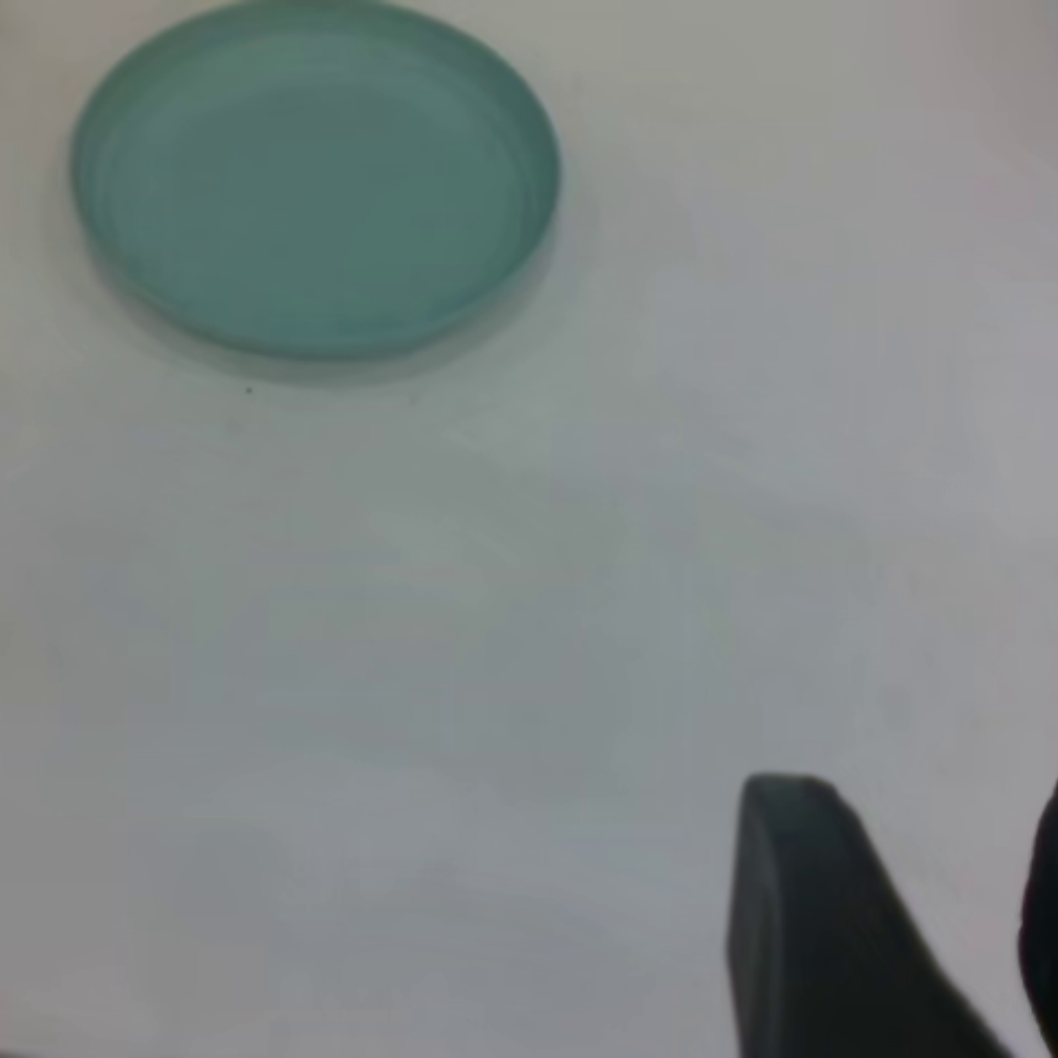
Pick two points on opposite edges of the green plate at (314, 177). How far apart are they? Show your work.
Physical size ≈ 20.4 cm
Edge pixels: (73, 179), (558, 179)
Apparent size = 558 − 73 = 485 px
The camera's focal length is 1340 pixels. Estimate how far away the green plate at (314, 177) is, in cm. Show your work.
Depth = focal length × physical size / apparent size = 1340 × 20.4 / 485 = 56.4 cm
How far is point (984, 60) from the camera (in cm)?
64.7
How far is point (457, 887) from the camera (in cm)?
43.0
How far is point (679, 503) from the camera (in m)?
0.509
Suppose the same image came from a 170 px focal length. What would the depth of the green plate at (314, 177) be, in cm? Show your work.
Depth = focal length × physical size / apparent size = 170 × 20.4 / 485 = 7.2 cm
